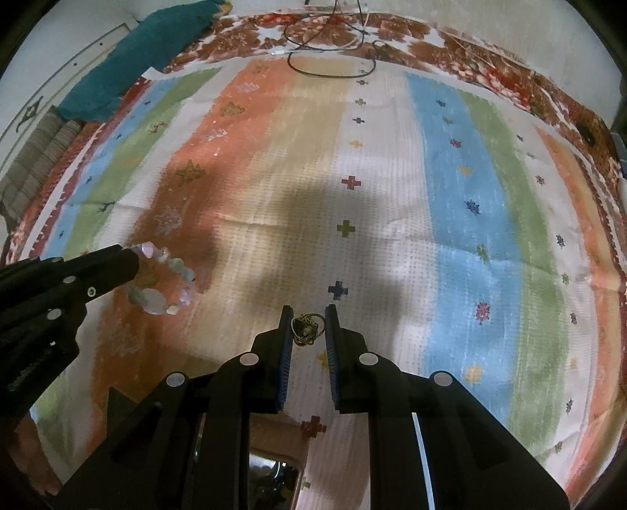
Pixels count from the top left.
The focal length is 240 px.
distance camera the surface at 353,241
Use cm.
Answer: It's roughly 21.3 centimeters from the lens.
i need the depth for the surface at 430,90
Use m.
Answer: I'd say 0.328 meters.
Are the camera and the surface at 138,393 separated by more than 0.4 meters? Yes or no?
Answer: no
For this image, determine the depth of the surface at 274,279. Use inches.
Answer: Close to 8.0 inches.
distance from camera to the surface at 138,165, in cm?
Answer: It's roughly 27.1 centimeters from the lens.
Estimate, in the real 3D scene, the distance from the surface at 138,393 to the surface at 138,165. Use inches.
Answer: Around 12.0 inches.
